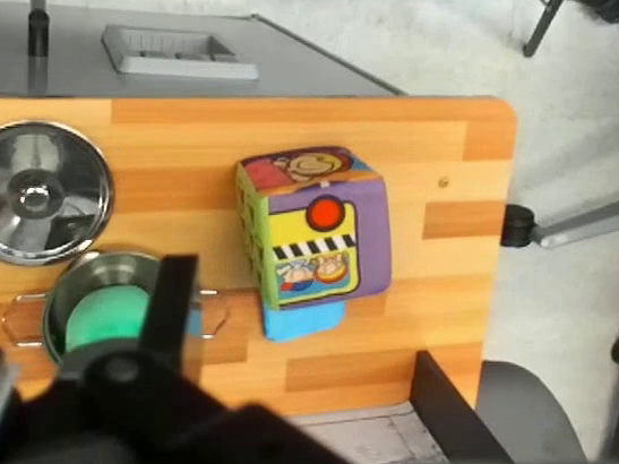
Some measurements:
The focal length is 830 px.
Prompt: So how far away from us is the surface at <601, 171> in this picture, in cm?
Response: 132.7 cm from the camera.

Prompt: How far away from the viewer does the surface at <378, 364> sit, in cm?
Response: It's about 64.7 cm away.

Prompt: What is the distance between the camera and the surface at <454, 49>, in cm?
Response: Its depth is about 117.5 cm.

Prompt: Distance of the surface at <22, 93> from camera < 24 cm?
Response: no

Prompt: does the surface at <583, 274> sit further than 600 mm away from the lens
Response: yes

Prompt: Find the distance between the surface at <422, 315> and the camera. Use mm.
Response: The surface at <422, 315> sits about 642 mm away.

